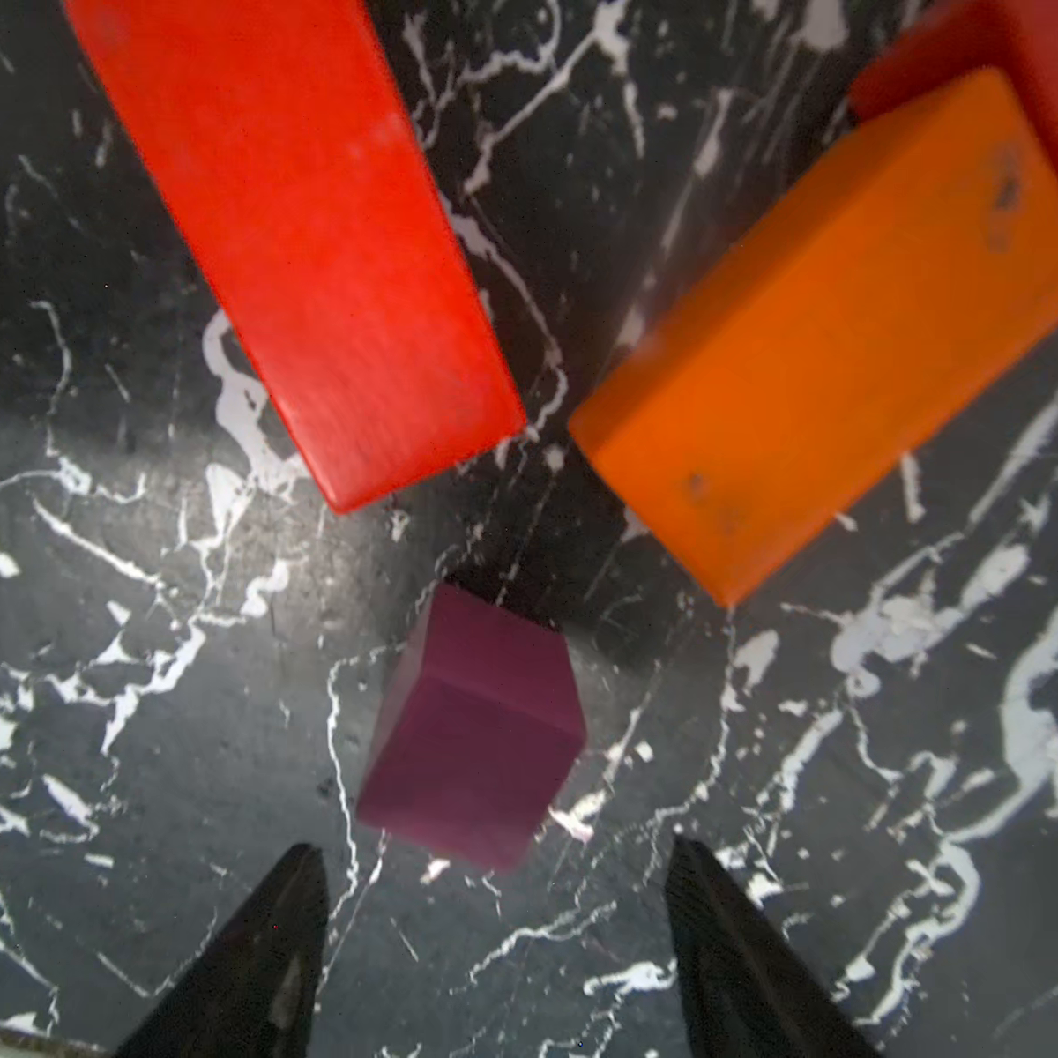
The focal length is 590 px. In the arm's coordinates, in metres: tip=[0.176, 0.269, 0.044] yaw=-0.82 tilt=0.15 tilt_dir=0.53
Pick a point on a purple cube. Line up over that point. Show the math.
Purple cube: at (475, 733)
Going straight down, the gripper lands at: (534, 856)
Gap right in the image ~ -0.009 m
Gap up in the image ~ 0.022 m
Image right, in the arm's axes = (cos(yaw), sin(yaw)) = (cos(-0.82), sin(-0.82)) = (0.682, -0.731)
Image up, in the arm's axes = (-sin(yaw), cos(yaw)) = (0.731, 0.682)
Move = gap right * image right + gap up * image up = -0.009 * (0.682, -0.731) + 0.022 * (0.731, 0.682) = (0.010, 0.022) m
Goal = tip + move = (0.176, 0.269) + (0.010, 0.022) = (0.186, 0.291) m
Distance to move = sqrt(0.010**2 + 0.022**2) = 0.024 m
Lined up already (within 0.02 m)? 0.024 >= 0.02, so no
